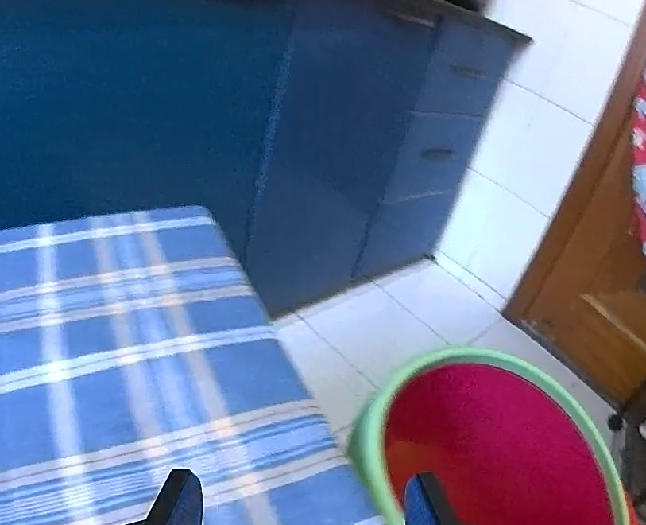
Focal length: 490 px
what is the distance from camera to the point at (x=621, y=40) minus the distance to the point at (x=177, y=12)
[centimetres] Use a full sentence.
Depth-wise, the point at (x=621, y=40) exceeds the point at (x=177, y=12) by 41.3 cm.
Judging by depth only, is the point at (x=453, y=274) nearer to the viewer than the point at (x=628, y=212)?
No.
Depth estimate for the point at (x=77, y=149), please. [centimetres] Use a full sentence.
Seen from the camera, the point at (x=77, y=149) lies at a depth of 58.2 cm.
How far does the camera sit from the point at (x=539, y=99), in centimetres? Use a full sentence.
The camera depth at the point at (x=539, y=99) is 119.7 cm.
I'd like the distance from the camera to the point at (x=381, y=478). [centimetres] Use a full sentence.
In this image, the depth of the point at (x=381, y=478) is roughly 26.4 cm.
Estimate, in the real 3D scene, the distance from the point at (x=621, y=40) to the point at (x=628, y=212). [centimetres] Use a full sentence.
The point at (x=628, y=212) lies at a distance from the point at (x=621, y=40) of about 44.9 cm.
